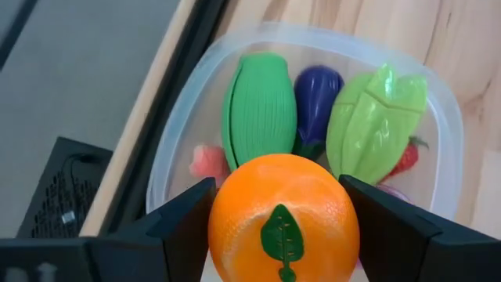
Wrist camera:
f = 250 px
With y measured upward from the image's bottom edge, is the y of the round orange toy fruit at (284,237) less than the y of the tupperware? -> Yes.
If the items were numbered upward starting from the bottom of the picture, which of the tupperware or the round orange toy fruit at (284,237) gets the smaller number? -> The round orange toy fruit.
